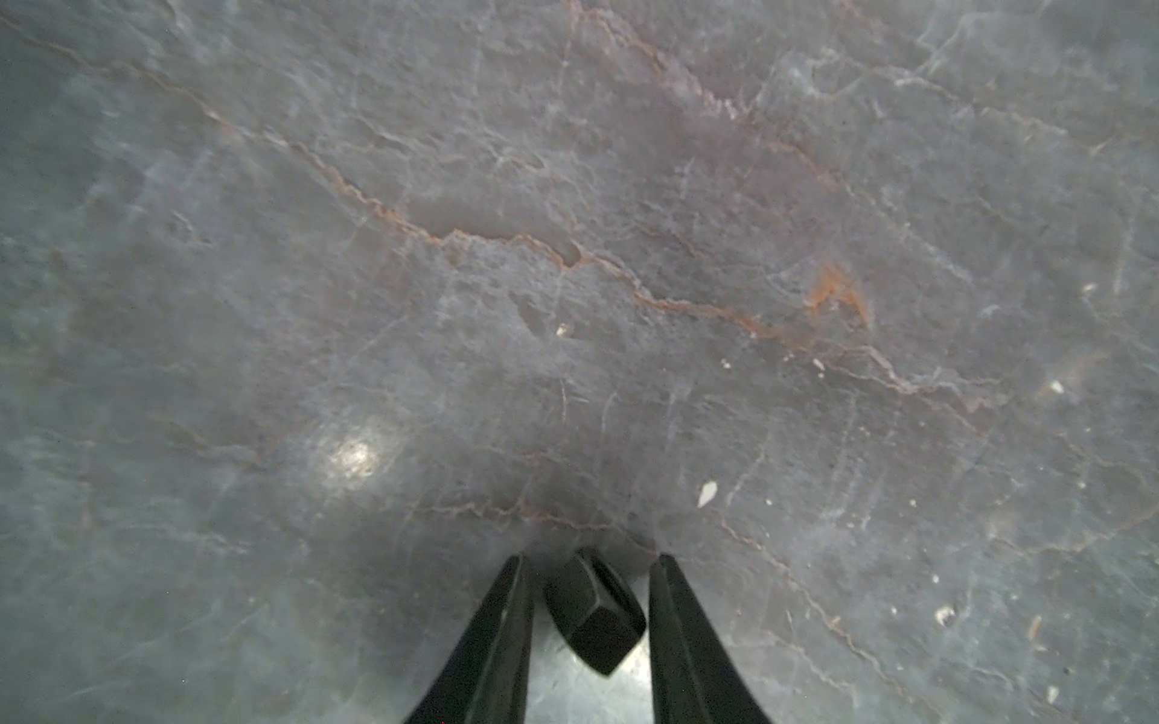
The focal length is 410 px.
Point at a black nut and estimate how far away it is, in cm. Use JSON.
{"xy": [593, 607], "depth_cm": 7.9}
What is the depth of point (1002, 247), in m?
0.112
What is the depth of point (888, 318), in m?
0.108
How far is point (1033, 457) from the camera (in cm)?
11.6
